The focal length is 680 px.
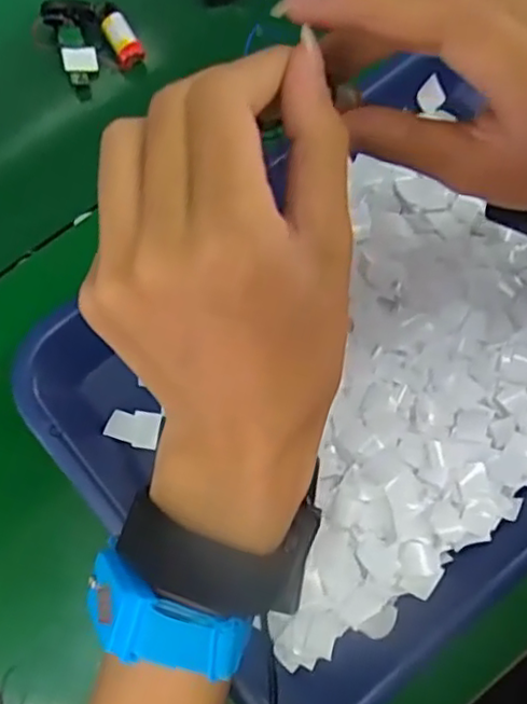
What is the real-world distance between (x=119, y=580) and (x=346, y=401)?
18.0cm

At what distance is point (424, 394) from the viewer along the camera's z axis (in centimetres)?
38.0

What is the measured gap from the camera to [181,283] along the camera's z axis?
0.18 meters

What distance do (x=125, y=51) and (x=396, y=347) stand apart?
0.806 ft

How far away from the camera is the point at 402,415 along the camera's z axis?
1.218ft

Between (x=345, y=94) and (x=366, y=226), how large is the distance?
0.518ft

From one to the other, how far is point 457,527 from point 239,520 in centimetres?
17.0

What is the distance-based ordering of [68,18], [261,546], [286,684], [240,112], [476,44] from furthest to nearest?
1. [68,18]
2. [286,684]
3. [261,546]
4. [476,44]
5. [240,112]

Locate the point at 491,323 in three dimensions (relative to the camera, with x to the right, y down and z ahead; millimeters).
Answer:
(124, -14, 386)

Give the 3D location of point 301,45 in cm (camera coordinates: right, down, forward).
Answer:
(1.0, -8.7, 19.8)

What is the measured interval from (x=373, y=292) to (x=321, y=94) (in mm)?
191

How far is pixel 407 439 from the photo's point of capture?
14.51 inches

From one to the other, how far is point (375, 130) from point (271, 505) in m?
0.13

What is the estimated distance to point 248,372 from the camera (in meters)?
0.20

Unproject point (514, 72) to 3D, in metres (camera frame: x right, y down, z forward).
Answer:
(0.071, -0.079, 0.202)

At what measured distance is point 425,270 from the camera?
389 millimetres

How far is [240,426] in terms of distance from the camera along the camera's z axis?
0.21 meters

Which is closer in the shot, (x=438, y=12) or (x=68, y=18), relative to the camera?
(x=438, y=12)

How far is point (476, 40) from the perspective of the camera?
0.20 m

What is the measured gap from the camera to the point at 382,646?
1.086 ft

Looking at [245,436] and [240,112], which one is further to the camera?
[245,436]

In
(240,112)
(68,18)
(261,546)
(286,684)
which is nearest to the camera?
(240,112)

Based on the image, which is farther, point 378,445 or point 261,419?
point 378,445
